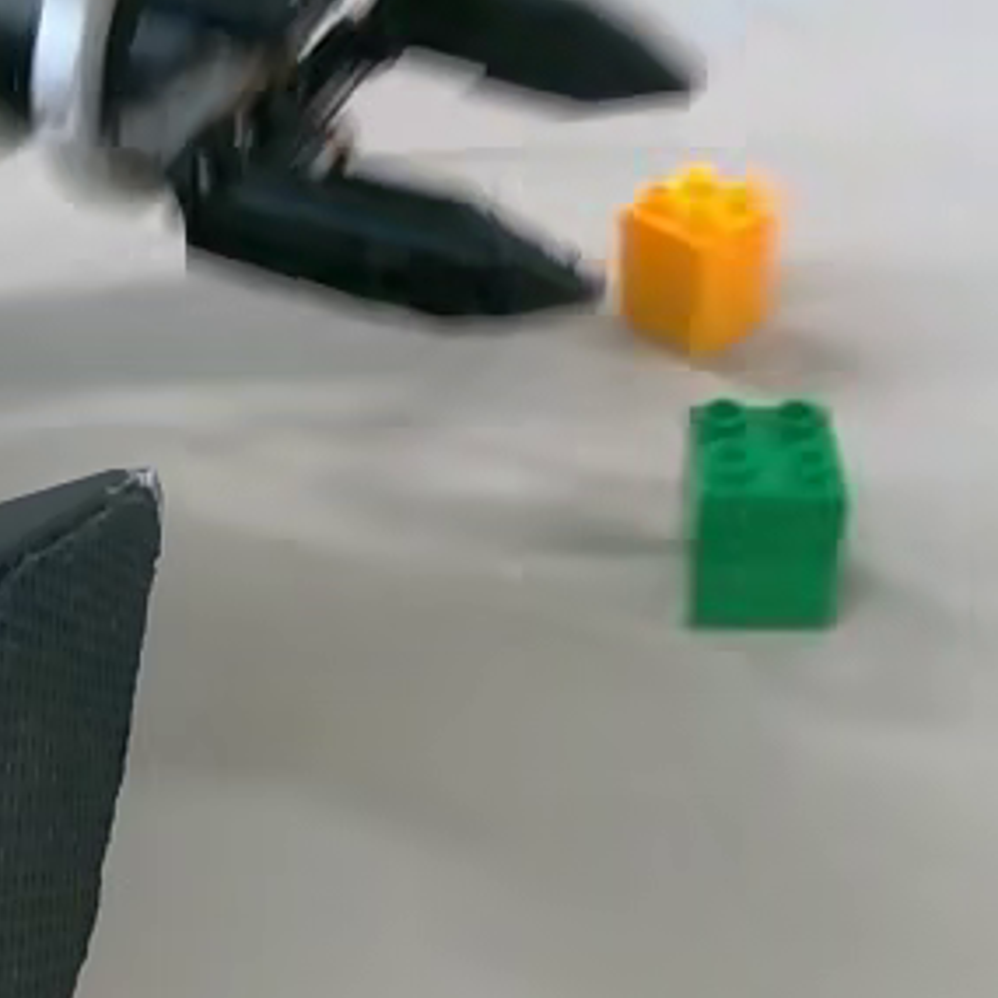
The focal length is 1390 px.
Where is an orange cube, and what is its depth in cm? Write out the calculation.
Position in the image: (695, 257)
Edge pixels: (686, 351), (705, 166)
Size in pixels = sqrt((705 - 686)^2 + (351 - 166)^2) = 186 px
True size: about 5.0 cm
Distance from the camera = focal length * true size / size in pixels = 1390 * 5.0 / 186 = 37.4 cm
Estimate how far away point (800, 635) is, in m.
0.288
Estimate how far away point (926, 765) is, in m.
0.258
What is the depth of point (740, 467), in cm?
27.7
